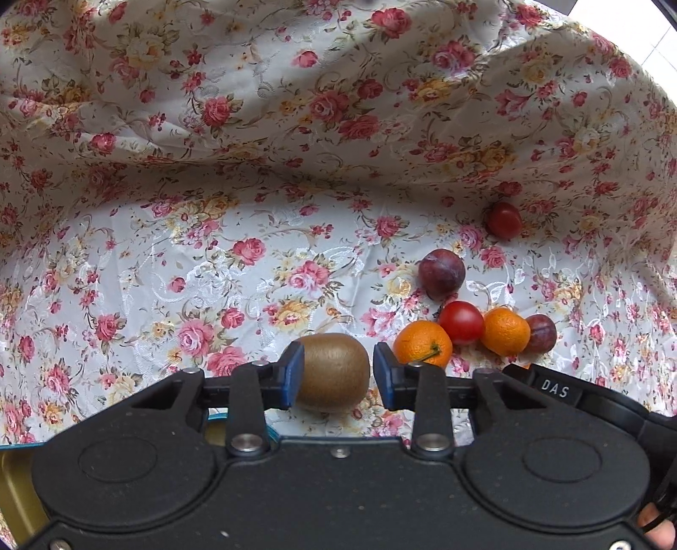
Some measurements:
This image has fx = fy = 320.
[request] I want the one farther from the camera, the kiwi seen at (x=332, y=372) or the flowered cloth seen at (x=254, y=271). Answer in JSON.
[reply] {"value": "flowered cloth"}
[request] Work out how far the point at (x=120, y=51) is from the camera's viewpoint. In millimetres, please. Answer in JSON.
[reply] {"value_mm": 146}
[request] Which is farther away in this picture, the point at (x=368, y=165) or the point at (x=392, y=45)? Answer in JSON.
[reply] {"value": "point at (x=368, y=165)"}
